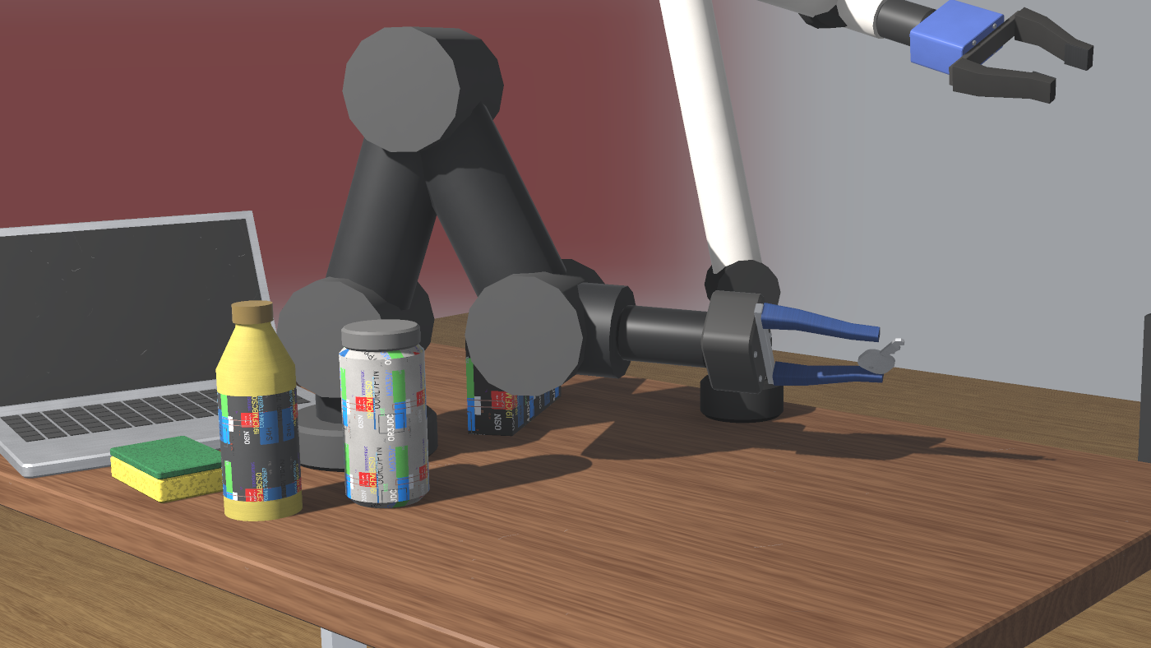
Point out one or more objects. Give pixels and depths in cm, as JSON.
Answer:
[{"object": "laptop", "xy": [118, 334], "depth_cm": 151.0}, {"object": "jar", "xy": [384, 413], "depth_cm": 114.2}]

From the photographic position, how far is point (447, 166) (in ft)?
4.011

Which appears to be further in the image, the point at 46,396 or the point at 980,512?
the point at 46,396

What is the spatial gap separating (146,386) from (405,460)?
0.464m

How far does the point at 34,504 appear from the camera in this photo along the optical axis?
1.248m

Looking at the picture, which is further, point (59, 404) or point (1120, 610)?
point (1120, 610)

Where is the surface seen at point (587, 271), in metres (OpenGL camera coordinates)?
(0.010, 0.044, -1.295)

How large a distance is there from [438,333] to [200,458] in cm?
591.2

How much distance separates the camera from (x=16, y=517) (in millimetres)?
4337

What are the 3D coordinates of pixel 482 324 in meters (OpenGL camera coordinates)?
(-0.075, 0.000, -1.231)

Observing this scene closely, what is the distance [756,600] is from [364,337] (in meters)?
0.365

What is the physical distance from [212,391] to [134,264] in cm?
15.1

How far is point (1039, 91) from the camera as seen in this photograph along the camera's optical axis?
1400 mm

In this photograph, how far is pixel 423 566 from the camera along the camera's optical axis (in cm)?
102.6

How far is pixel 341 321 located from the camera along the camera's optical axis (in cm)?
124.9

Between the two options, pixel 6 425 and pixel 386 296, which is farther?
pixel 6 425

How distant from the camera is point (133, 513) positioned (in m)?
1.159

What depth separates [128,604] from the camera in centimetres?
362.4
